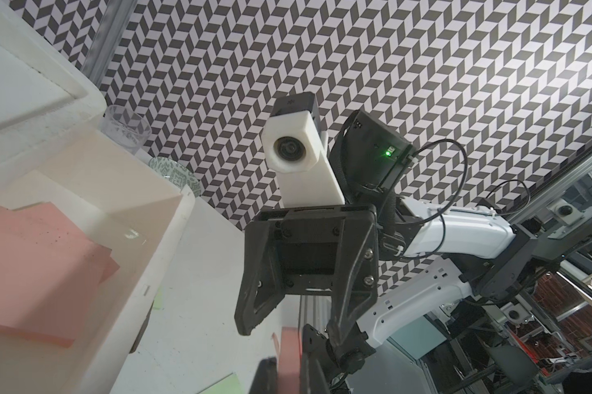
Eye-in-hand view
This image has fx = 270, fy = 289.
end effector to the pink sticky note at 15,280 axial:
77 millimetres.
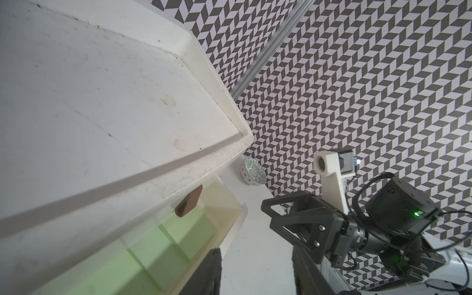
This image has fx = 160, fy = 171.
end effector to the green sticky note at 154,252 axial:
81 millimetres.
